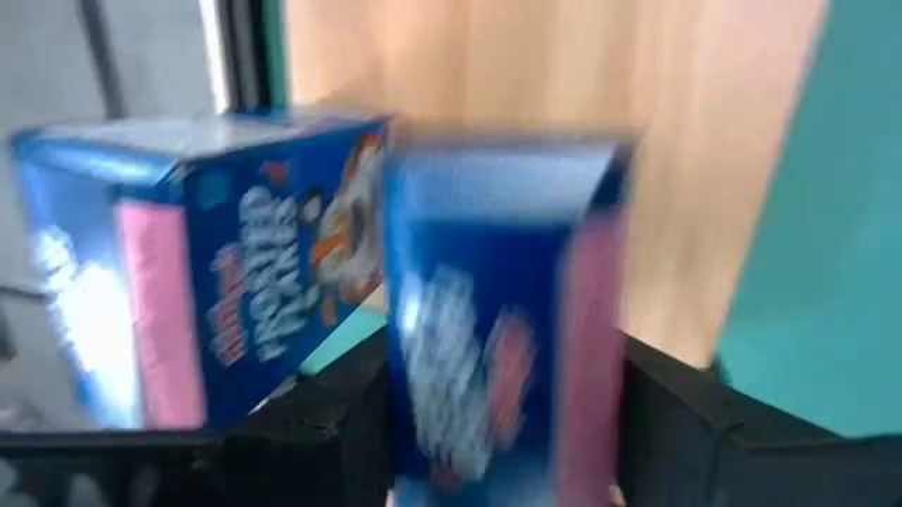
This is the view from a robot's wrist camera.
The picture puts the blue cereal box at (502, 204) at a depth of 7 cm.
